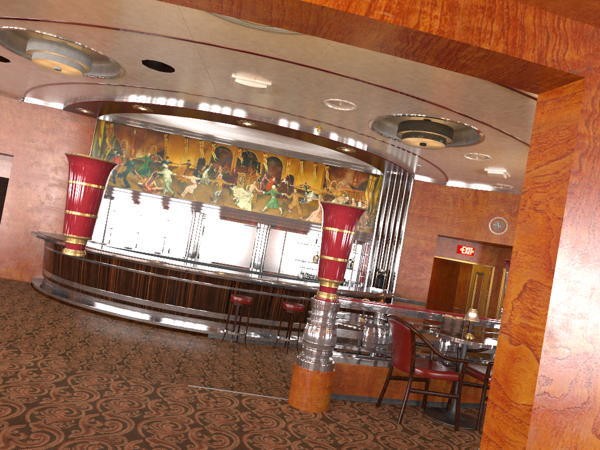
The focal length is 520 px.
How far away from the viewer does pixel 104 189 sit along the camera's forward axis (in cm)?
400

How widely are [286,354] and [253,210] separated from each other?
13.7 feet

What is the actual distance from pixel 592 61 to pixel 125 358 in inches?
220

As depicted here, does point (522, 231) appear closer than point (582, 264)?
No

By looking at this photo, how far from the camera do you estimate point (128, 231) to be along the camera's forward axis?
11162 mm

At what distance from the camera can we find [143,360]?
612 centimetres

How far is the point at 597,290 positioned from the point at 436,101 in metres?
4.51

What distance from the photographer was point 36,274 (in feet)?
34.4

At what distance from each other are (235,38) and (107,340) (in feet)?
13.6

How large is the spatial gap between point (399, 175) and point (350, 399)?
742cm

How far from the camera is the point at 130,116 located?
35.8ft

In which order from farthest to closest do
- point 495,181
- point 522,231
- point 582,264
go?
point 495,181 → point 522,231 → point 582,264

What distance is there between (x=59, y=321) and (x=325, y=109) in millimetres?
4816

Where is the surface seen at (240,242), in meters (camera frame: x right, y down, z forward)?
(-1.31, 0.22, 11.45)

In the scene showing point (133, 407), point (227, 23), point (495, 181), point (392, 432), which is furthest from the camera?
point (495, 181)

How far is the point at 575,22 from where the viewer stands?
1954 mm

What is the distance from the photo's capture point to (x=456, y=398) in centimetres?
419

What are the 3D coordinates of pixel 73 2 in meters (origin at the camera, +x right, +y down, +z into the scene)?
(-2.21, -2.25, 5.07)

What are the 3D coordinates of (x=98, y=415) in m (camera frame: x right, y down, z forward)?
(-1.24, 1.12, 3.19)

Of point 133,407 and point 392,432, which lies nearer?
point 133,407

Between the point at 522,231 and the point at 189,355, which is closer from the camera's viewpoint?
the point at 522,231

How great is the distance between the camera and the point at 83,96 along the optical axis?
922 cm

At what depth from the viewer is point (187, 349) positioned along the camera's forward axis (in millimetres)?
7071
